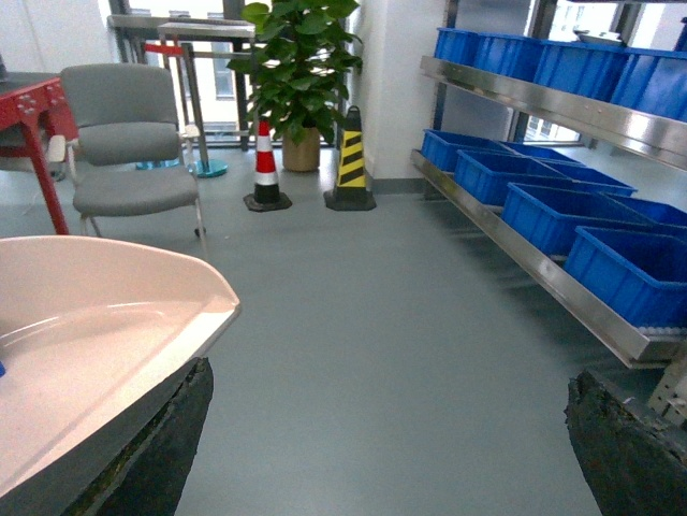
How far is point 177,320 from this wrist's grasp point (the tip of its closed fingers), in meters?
0.214

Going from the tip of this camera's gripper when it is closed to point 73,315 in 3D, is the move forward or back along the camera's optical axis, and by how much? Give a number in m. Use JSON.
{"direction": "forward", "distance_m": 0.179}

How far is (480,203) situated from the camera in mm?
2114

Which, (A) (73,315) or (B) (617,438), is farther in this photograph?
(A) (73,315)

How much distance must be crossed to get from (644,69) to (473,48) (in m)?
1.063

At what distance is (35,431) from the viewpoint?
21.7cm

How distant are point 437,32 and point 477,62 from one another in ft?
2.226

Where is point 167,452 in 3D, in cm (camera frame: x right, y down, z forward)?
(-3.4, 3.5, 8.0)

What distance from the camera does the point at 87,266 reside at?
284 millimetres

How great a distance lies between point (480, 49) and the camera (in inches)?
79.67

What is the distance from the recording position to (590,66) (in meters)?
1.413

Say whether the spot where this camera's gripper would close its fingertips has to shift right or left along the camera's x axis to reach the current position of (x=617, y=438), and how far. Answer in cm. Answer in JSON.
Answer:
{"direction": "right", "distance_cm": 4.2}

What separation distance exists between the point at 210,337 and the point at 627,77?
150.0 centimetres

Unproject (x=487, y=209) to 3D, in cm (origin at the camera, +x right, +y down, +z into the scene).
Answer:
(65.0, -27.6, 205.0)

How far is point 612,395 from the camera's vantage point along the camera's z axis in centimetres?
8.5

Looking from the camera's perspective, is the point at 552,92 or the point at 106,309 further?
the point at 552,92

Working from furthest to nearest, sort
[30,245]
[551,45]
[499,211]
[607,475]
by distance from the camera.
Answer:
[499,211]
[551,45]
[30,245]
[607,475]

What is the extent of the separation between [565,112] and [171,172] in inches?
65.63

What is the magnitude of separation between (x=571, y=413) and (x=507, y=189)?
2.137 metres

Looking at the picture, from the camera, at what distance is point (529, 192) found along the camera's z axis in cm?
190.0

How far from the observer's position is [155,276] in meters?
0.286

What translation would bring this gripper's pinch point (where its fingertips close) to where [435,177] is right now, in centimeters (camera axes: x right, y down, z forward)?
(49.4, -55.9, 248.6)

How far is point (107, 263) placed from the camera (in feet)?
0.936

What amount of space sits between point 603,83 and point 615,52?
0.093m

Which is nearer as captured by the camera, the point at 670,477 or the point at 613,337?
the point at 670,477

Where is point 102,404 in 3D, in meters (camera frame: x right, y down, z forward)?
(-0.125, 0.069, 0.213)

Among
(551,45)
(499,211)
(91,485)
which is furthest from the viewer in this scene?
(499,211)
